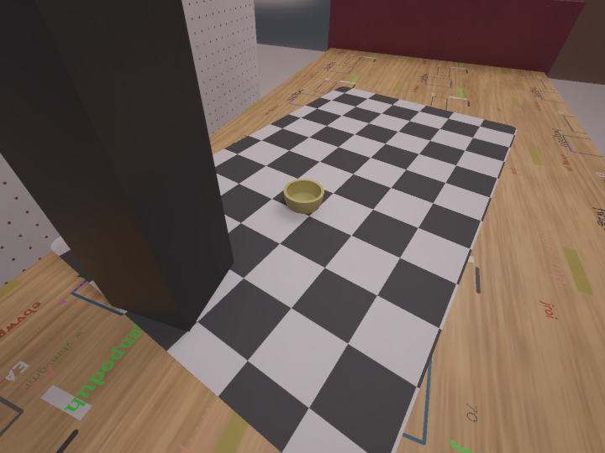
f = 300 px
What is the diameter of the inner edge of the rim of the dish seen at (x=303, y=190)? roughly 0.044m
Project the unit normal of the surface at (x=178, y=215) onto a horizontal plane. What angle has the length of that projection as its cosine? roughly 0 deg
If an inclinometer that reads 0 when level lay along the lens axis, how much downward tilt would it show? roughly 43 deg
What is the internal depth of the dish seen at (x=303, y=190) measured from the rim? roughly 0.018m
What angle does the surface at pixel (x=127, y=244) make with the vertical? roughly 0 deg
